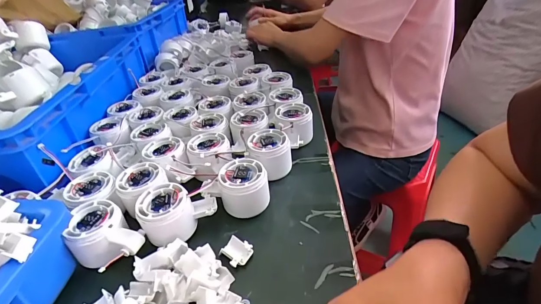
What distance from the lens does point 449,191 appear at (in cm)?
31.0

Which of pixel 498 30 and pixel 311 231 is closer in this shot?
pixel 311 231

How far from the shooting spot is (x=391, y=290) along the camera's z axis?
0.20m

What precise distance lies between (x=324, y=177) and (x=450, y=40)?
475 millimetres

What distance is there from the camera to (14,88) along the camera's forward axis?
0.44 meters

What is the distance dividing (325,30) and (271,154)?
0.40 m

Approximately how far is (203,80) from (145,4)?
0.55 metres

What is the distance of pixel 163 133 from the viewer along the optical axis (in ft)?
1.50

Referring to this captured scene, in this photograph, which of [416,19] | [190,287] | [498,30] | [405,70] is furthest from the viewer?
[498,30]

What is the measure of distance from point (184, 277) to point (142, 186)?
12.3 centimetres

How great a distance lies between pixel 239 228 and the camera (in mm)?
367

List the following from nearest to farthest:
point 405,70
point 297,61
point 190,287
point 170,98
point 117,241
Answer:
point 190,287, point 117,241, point 170,98, point 405,70, point 297,61

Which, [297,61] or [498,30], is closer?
[297,61]

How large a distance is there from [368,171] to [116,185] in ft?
1.90

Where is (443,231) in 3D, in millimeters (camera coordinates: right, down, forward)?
(133, 62, 241)

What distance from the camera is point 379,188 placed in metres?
0.79

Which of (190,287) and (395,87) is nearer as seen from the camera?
(190,287)

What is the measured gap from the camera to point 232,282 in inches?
12.19

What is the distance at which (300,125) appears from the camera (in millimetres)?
469

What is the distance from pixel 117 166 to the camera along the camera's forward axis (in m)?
0.42

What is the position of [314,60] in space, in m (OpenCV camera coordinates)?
(0.120, -0.251, 0.855)

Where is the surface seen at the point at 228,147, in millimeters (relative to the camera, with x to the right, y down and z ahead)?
(-59, -6, 435)

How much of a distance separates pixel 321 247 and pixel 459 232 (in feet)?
0.45
